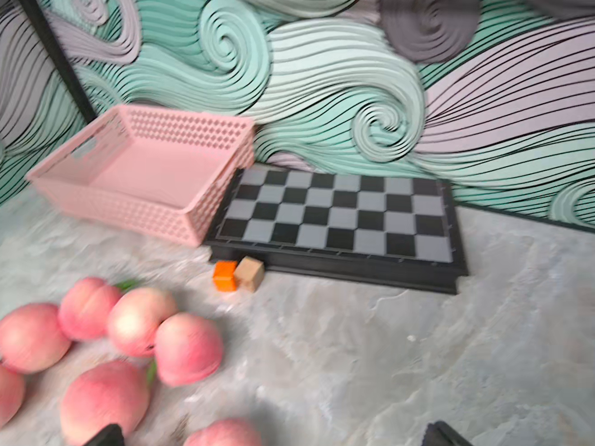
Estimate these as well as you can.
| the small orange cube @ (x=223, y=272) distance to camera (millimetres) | 422 |
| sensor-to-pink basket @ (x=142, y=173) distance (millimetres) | 615 |
